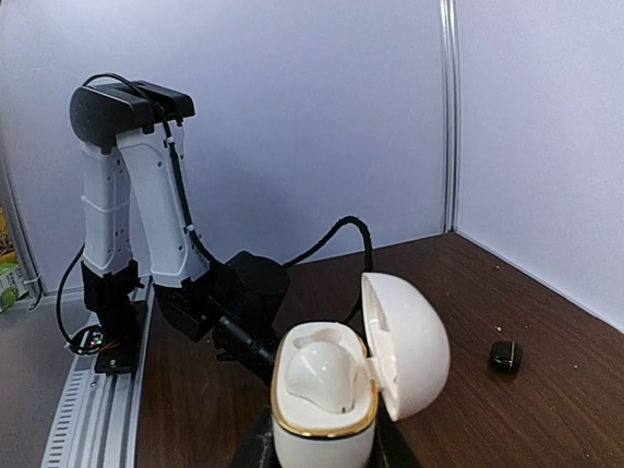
(1) Give the depth of the spot at pixel <69, 64> relative to the camera. Measure in cm. Digits only.
Solution: 55.4
(2) How far does the spot at pixel <416, 39> lie from the point of view of this shot? Measure in cm. Digits only.
Solution: 74.0
(3) How far back from the lens is the spot at pixel <118, 458>? Measure in cm. Digits only.
Solution: 33.0
(4) Say the depth of the spot at pixel <424, 100>. Measure in cm. Digits only.
Solution: 79.8
